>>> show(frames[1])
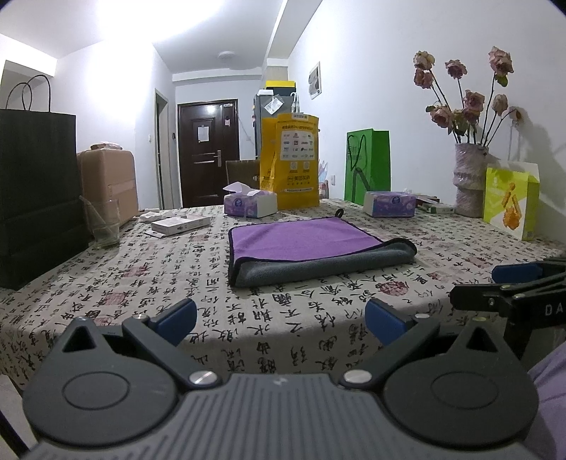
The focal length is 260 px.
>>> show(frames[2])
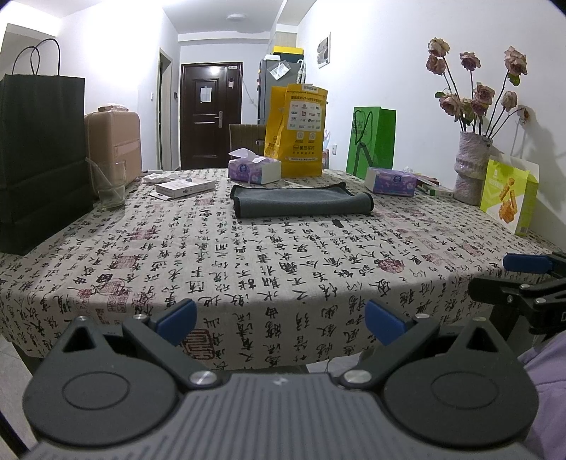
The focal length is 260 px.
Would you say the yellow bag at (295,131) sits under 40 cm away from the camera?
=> no
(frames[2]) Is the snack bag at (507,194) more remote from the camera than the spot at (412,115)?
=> no
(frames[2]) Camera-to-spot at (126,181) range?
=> It's 65.4 cm away.
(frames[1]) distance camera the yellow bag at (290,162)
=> 78.2 cm from the camera.
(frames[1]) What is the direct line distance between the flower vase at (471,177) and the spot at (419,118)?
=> Approximately 52.0 cm.
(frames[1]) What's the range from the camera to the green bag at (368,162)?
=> Estimated at 83.5 cm.
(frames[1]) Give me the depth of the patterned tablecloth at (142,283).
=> Roughly 34.3 cm from the viewpoint.
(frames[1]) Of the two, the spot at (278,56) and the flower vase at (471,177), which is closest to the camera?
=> The flower vase at (471,177) is nearer.
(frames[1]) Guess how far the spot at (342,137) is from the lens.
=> The depth is 195.9 cm.
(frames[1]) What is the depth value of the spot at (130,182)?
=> 74.7 cm, roughly.
